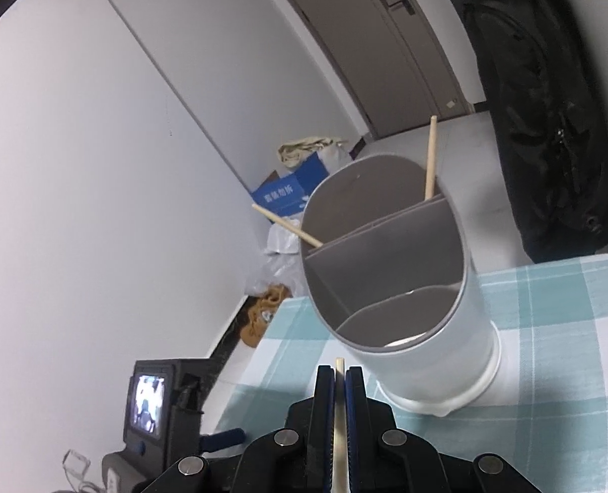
what is distance of the door seen at (382, 32) to the camera
=> Somewhere near 186.5 cm.
Farther one, the point at (592, 353) or the point at (228, 208)?
=> The point at (228, 208) is farther.
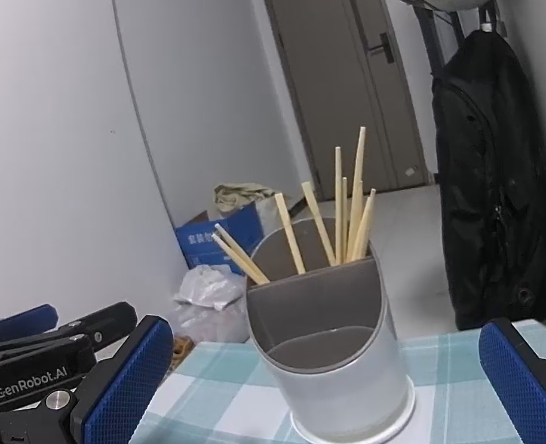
what is distance of the checked tablecloth seen at (258, 443) to the camera
=> Somewhere near 30.3 cm.
Farther one, the point at (384, 239) or the point at (515, 222)?
=> The point at (384, 239) is farther.
